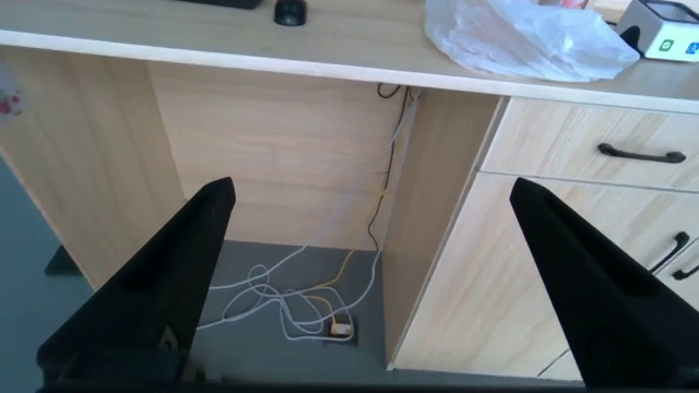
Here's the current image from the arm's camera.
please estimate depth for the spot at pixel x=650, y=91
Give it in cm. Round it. 50 cm
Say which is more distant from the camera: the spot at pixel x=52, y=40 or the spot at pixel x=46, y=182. the spot at pixel x=46, y=182
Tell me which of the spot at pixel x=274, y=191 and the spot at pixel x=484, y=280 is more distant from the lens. the spot at pixel x=274, y=191
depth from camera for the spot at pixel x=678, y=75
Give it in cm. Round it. 57 cm
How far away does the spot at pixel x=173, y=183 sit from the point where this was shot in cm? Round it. 114 cm
